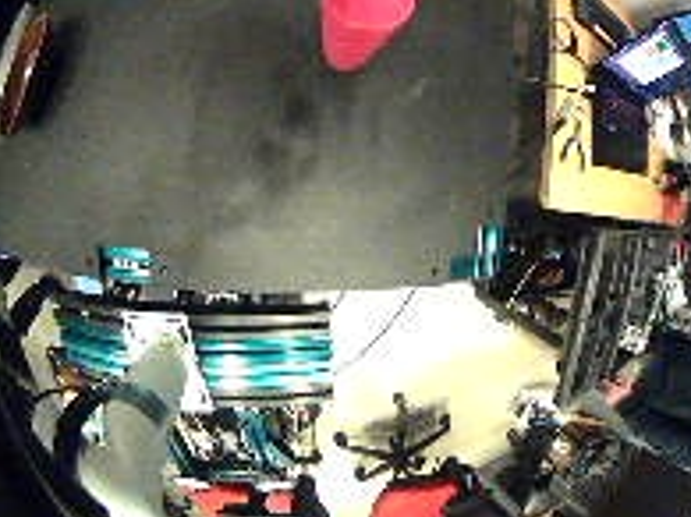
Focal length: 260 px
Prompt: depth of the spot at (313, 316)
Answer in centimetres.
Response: 47.5

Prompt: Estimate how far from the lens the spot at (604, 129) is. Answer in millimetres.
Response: 373

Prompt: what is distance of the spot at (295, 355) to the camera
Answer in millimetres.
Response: 491

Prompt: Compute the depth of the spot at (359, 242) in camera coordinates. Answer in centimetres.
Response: 36.0

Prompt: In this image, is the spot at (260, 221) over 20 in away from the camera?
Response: no

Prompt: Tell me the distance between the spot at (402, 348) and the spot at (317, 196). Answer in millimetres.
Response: 1239

